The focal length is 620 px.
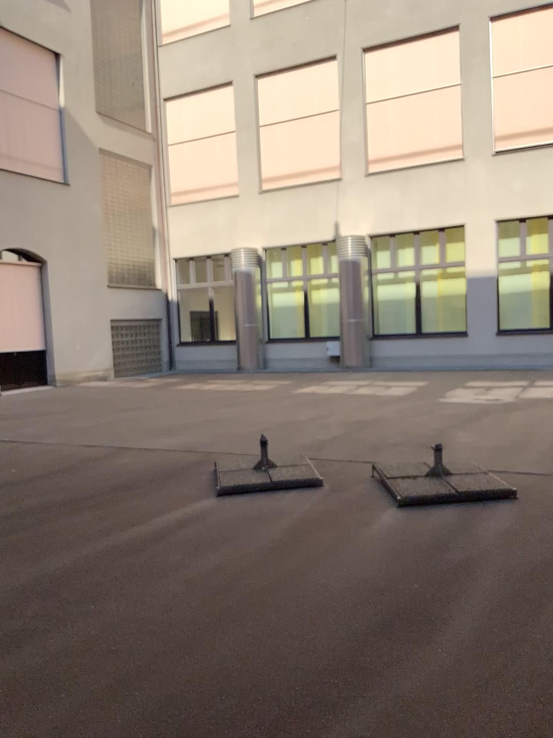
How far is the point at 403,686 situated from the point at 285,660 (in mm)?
497

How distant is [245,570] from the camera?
11.5ft

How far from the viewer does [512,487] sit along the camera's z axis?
4.64 metres

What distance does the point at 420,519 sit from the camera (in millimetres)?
4172

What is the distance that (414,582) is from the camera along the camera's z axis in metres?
3.25

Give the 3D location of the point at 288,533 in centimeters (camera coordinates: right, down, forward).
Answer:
(7, 108, 406)

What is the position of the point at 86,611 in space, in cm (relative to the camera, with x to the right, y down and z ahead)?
(-96, 122, 312)

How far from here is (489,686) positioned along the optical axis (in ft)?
7.70

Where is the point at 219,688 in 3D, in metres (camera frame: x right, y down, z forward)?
(-0.23, 1.25, 2.42)

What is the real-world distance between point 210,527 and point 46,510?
147 cm

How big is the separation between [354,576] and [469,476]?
6.26 ft

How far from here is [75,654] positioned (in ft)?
8.95

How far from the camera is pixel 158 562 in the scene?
3709mm

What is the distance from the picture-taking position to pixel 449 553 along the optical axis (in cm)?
359

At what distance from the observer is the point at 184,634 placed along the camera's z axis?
2.85 meters
